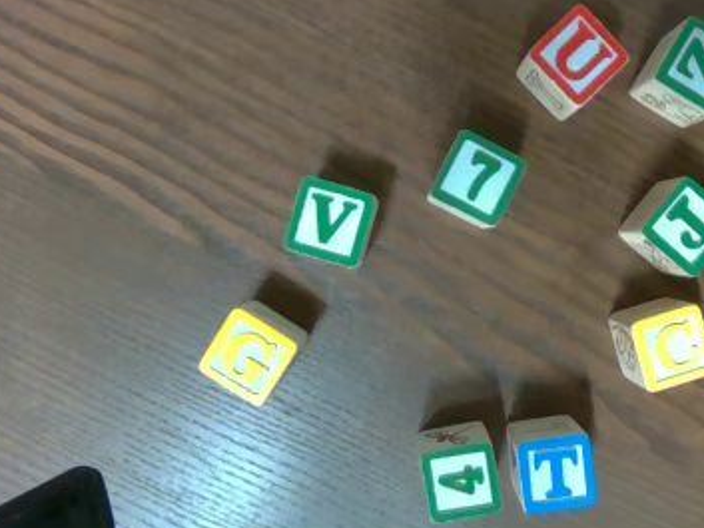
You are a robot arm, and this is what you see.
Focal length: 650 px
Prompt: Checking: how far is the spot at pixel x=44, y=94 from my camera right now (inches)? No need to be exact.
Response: 12 in.

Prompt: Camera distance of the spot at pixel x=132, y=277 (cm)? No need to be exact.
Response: 30 cm.

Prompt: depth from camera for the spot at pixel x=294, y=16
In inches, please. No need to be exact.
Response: 11 in.

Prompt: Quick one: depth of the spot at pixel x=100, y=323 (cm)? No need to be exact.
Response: 30 cm.

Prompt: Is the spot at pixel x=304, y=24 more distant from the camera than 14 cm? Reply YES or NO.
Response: YES.

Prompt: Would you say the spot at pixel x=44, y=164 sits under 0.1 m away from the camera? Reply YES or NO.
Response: NO.

